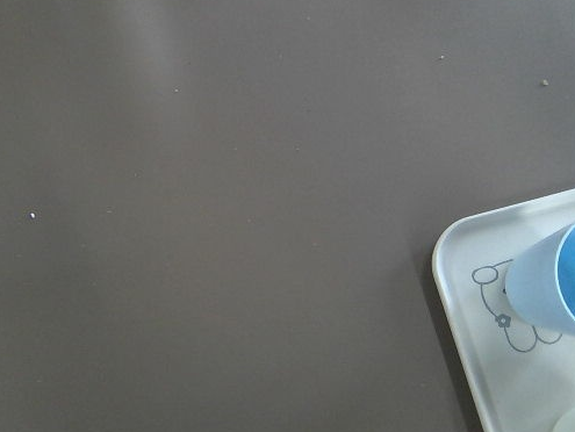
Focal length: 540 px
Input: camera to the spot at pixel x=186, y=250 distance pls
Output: 38.0 centimeters.
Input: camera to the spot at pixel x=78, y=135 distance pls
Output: 39.2 centimeters.
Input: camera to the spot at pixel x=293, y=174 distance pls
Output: 39.7 centimeters.
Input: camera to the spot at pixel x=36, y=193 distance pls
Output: 38.1 centimeters.
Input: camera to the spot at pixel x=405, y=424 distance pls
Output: 36.5 centimeters.
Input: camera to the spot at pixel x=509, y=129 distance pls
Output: 41.5 centimeters.
